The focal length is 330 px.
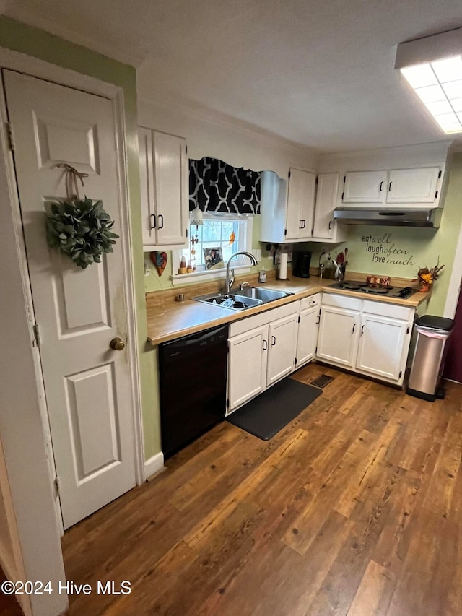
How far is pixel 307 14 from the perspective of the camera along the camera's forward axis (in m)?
1.18

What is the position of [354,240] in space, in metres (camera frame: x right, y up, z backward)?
(1.43, 0.78, -3.80)

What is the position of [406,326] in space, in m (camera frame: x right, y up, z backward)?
(1.61, -0.17, -3.04)

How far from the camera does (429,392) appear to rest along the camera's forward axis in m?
3.05

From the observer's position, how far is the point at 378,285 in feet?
11.8

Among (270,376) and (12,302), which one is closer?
(12,302)

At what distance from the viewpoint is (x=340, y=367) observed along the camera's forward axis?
3584 mm

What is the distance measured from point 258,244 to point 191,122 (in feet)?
5.05

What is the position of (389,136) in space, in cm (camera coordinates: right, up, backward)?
(133, 143, -277)

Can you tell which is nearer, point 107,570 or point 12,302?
point 12,302

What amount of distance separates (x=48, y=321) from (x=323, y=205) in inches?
122

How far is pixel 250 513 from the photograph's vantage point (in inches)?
73.5

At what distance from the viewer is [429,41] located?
131cm

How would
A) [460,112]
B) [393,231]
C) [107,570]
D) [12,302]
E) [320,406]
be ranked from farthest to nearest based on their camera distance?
[393,231] > [320,406] > [460,112] > [107,570] > [12,302]

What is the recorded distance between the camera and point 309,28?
1.27 meters

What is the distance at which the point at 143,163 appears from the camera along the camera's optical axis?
2008mm

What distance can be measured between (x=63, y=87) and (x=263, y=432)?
241 cm

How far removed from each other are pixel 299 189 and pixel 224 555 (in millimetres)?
3136

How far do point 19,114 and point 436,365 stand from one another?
3410mm

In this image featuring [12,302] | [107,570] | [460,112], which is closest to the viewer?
[12,302]

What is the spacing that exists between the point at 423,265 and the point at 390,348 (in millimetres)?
972

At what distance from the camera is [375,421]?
2.75 metres

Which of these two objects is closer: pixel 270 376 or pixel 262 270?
pixel 270 376
